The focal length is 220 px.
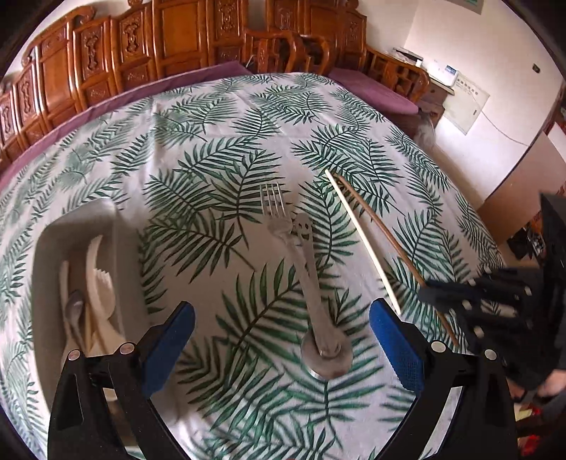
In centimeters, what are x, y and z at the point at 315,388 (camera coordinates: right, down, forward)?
(2.7, 12.1, 14.7)

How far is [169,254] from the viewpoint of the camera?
190mm

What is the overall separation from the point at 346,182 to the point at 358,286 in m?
0.141

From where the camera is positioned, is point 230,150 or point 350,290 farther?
point 230,150

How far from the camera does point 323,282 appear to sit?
0.648 feet

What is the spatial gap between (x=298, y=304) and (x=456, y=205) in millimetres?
341

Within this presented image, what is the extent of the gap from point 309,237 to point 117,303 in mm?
180

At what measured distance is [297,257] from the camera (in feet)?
0.676

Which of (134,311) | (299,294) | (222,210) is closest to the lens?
(134,311)

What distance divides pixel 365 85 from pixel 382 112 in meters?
0.193

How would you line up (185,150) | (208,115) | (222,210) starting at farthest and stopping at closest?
(208,115) > (185,150) > (222,210)

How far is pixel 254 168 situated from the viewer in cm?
26.1

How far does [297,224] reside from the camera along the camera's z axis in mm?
225

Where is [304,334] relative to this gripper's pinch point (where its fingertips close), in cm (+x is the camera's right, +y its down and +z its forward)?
(1.8, 4.4, 4.0)

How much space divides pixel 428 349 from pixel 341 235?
0.170 meters

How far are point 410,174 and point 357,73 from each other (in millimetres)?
1162

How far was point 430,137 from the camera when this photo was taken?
4.139ft

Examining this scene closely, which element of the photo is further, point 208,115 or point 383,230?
point 208,115

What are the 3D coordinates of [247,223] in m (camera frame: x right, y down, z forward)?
(-0.036, -0.017, 0.219)

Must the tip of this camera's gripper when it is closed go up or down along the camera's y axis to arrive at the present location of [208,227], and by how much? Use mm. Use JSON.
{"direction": "up", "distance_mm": 49}

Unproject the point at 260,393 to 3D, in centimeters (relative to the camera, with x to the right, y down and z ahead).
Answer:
(-1.7, 12.0, 14.1)

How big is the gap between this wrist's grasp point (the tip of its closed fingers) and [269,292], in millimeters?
58

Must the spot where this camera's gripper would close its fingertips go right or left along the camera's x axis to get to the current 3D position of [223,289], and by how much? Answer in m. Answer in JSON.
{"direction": "left", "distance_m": 0.052}

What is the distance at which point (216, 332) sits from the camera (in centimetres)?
16.2

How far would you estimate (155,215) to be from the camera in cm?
20.9

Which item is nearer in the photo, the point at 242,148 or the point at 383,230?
the point at 383,230

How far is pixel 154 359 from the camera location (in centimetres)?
6.7
